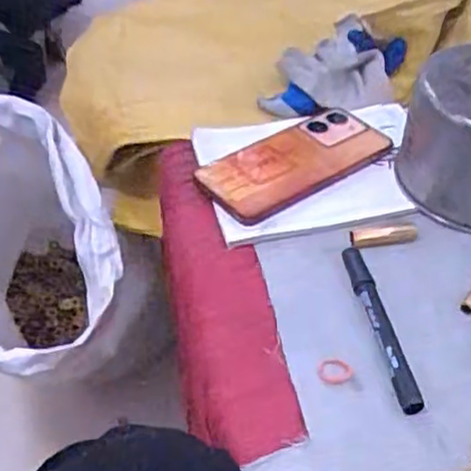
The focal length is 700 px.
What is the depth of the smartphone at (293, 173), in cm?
59.1
